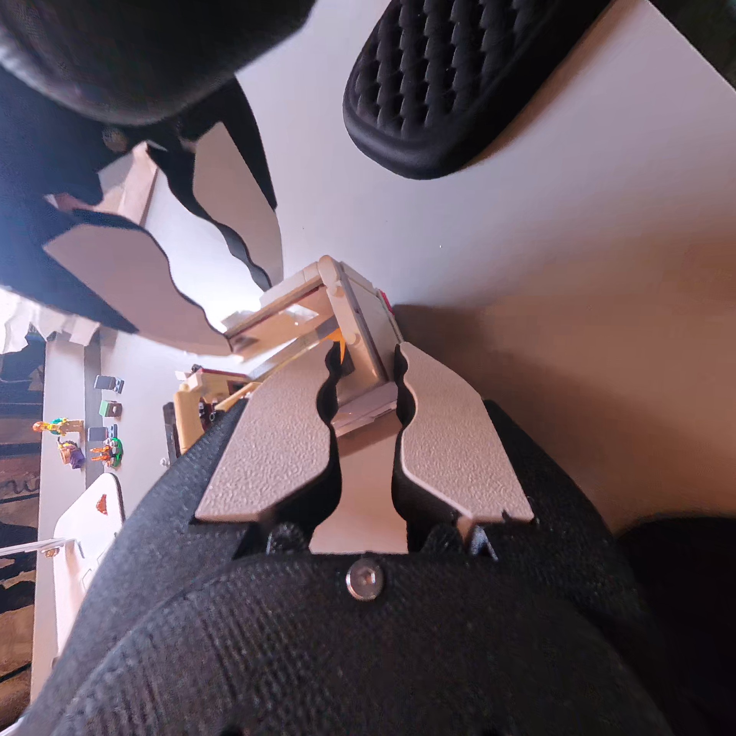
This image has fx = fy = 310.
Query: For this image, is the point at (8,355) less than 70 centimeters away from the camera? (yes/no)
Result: No.
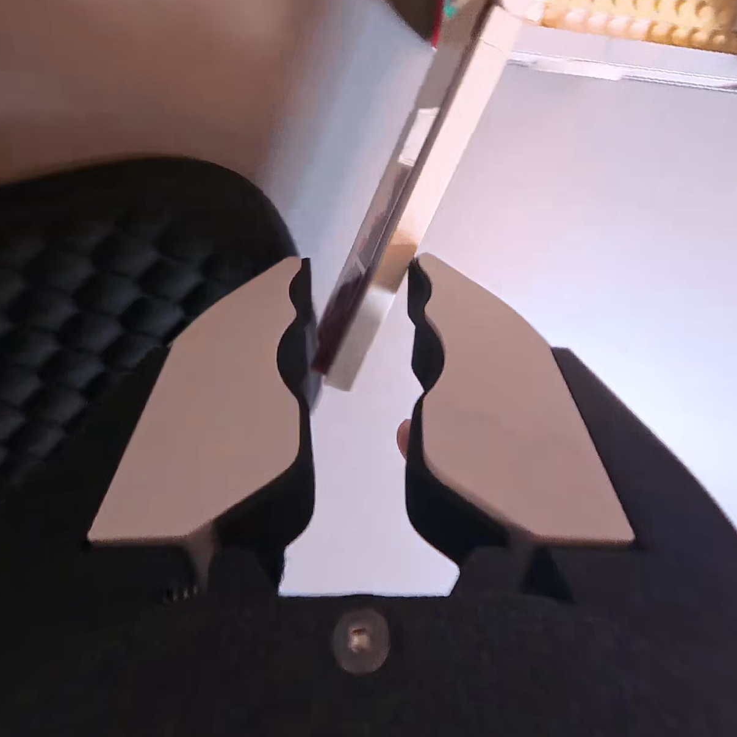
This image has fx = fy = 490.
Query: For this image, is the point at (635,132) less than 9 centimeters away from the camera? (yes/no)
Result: No.
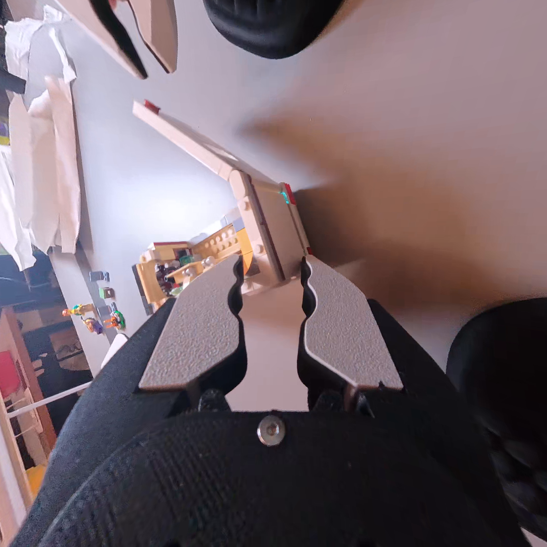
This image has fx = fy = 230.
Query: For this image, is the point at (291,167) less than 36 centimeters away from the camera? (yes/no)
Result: Yes.
